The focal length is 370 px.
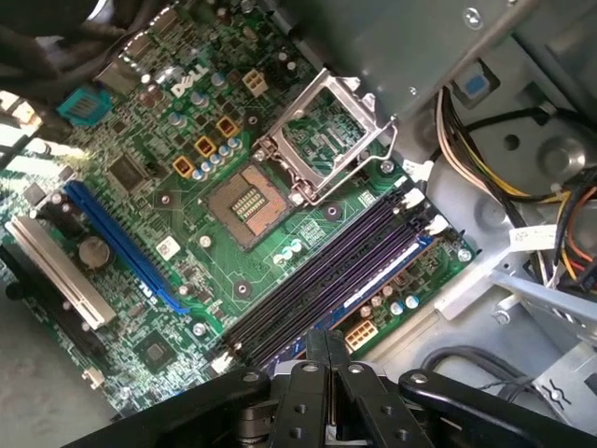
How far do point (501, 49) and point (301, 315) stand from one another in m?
0.209

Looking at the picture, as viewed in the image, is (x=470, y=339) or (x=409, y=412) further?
(x=470, y=339)

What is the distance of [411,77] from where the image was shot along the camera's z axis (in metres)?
0.151

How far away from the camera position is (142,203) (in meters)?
0.237

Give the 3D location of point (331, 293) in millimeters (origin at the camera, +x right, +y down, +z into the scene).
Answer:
(20, 40, 227)

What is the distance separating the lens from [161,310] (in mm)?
239

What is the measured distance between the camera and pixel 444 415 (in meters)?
0.099

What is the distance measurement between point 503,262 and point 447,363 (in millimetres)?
76

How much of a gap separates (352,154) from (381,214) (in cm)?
4.1

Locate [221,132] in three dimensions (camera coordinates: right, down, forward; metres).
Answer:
(-0.048, -0.059, 0.228)

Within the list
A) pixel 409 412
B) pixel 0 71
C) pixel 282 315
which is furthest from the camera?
pixel 282 315

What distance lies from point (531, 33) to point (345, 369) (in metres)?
0.230

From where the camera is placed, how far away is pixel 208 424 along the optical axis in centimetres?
9.5

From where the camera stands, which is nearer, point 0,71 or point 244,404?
point 244,404

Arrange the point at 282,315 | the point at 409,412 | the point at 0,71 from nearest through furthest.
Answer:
the point at 409,412, the point at 0,71, the point at 282,315

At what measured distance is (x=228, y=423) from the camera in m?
0.101

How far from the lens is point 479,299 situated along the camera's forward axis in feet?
0.793

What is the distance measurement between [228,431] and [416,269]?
0.160 metres

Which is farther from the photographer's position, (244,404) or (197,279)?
(197,279)

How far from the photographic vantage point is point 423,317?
24.0 centimetres

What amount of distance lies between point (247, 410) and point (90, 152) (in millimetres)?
206

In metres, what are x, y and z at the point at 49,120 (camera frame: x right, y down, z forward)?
(-0.149, -0.064, 0.218)

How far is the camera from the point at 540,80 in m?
0.229
